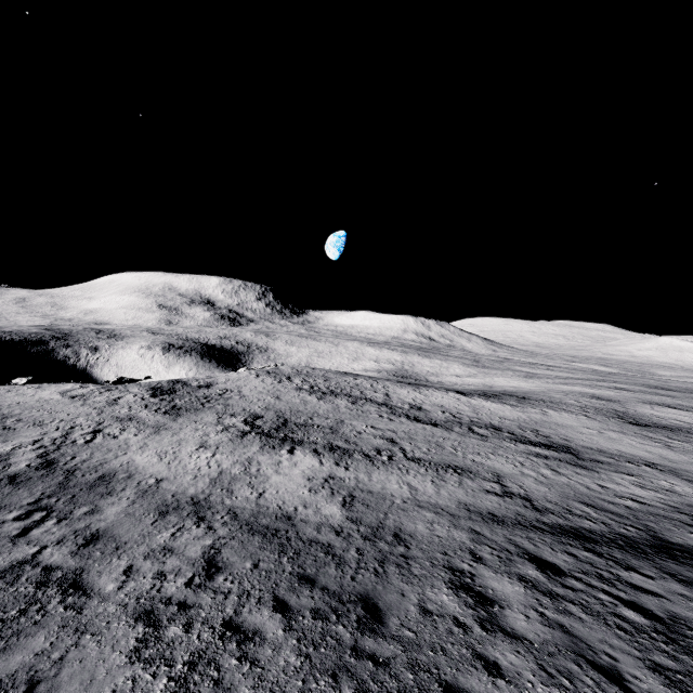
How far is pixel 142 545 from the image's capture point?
991cm

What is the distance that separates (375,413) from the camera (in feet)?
109

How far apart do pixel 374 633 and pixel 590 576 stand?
6.68 meters

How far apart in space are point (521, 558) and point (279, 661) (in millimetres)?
7717

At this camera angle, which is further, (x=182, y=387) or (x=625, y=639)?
(x=182, y=387)

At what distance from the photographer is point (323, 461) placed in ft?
60.8

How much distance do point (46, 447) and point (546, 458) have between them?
94.7ft

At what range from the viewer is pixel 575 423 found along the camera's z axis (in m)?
36.6

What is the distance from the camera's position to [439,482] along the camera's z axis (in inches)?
661

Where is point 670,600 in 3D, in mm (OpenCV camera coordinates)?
(7875, 6166, 8414)

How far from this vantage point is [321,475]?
16.6 m

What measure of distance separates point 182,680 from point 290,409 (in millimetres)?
26266

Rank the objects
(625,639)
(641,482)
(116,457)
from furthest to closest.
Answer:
(641,482) > (116,457) > (625,639)

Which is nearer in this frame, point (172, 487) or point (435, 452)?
point (172, 487)

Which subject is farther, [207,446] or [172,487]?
[207,446]

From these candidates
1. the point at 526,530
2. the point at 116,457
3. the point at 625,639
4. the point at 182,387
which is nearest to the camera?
the point at 625,639

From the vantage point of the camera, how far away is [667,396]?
68000 mm

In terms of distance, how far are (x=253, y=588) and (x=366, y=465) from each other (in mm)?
11117

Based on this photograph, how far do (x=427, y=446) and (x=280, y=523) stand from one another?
13.6 metres

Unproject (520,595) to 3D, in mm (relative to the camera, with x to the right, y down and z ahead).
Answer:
(4165, 5956, 8305)

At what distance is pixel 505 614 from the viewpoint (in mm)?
7531

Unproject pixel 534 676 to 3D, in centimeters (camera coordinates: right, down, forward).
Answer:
(319, 561, 589)

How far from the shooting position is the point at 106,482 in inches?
560
